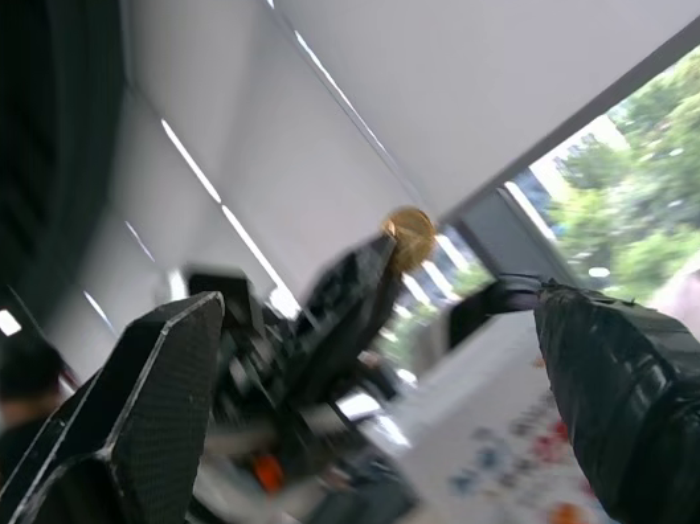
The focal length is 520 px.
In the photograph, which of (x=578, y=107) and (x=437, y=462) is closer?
(x=437, y=462)

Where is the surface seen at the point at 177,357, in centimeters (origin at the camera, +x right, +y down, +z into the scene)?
(-2.6, 1.5, 7.9)

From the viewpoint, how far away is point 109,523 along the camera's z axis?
0.201 feet

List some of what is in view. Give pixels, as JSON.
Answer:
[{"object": "person", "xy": [25, 388]}]

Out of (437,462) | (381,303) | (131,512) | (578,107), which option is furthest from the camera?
(578,107)

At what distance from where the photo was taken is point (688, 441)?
64 mm

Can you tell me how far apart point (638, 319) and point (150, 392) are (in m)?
0.069

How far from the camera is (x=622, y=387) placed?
2.91 inches

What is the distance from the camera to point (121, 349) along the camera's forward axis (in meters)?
0.071

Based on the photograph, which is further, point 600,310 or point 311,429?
point 311,429

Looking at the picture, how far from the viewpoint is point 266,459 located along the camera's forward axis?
191 millimetres

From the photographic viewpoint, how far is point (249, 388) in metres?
0.196

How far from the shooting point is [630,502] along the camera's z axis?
0.240ft

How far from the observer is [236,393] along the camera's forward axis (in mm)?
197

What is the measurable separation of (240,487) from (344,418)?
47 mm

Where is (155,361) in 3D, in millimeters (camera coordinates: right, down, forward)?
(-27, 14, 71)
